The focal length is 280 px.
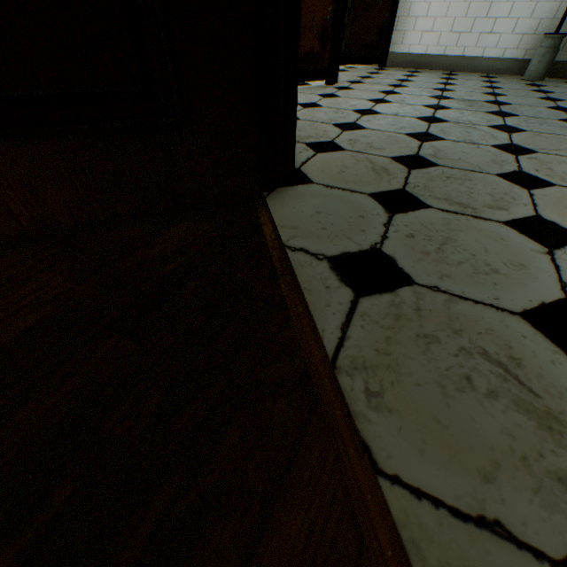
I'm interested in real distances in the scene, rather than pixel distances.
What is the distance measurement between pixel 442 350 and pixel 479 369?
62 millimetres

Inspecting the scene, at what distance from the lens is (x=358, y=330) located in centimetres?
55

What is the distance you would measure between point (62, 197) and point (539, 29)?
491 cm

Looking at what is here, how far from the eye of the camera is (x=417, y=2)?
134 inches

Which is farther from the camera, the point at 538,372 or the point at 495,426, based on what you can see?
the point at 538,372

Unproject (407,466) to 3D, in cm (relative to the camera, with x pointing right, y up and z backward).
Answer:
(17, -25, -38)

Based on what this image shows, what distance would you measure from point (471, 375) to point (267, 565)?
0.41 metres

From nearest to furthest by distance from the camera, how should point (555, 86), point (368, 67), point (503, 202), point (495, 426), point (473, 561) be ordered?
1. point (473, 561)
2. point (495, 426)
3. point (503, 202)
4. point (555, 86)
5. point (368, 67)

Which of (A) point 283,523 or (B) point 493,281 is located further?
(B) point 493,281

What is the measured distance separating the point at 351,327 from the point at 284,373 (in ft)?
0.54

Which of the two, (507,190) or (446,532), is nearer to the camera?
(446,532)

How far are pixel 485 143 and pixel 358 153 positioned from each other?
704 millimetres

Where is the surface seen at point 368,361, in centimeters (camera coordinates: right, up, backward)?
(15, -14, -50)

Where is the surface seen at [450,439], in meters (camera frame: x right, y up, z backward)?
(0.24, -0.22, -0.41)

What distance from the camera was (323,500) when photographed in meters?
0.35

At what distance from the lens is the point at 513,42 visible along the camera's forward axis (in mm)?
3279

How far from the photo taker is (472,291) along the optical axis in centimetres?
63

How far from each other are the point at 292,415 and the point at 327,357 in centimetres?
12

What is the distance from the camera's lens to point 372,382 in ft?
1.55

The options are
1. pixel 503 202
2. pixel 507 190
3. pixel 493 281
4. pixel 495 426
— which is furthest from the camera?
pixel 507 190

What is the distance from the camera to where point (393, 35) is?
369 centimetres

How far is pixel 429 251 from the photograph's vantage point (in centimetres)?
75

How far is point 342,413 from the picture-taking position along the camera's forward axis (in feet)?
1.40
